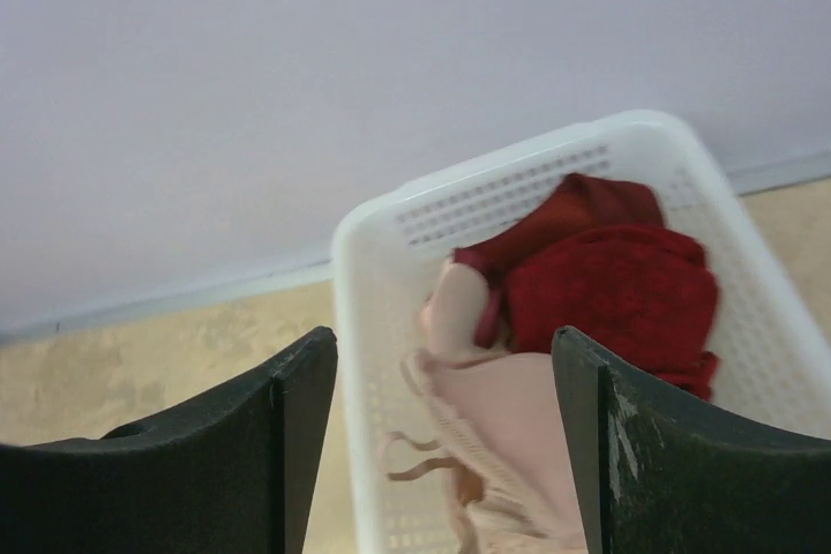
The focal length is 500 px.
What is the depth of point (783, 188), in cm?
40.9
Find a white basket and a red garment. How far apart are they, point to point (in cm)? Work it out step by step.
White basket: at (784, 386), depth ≈ 27.6 cm
Red garment: at (618, 282), depth ≈ 32.0 cm
Difference across the image ≈ 9.8 cm
Depth difference = 32.0 - 27.6 = 4.4 cm
Distance = sqrt(difference across the image^2 + depth difference^2) = sqrt(9.8^2 + 4.4^2) = 10.7 cm
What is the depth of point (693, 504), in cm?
6.6
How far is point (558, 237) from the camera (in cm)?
35.5
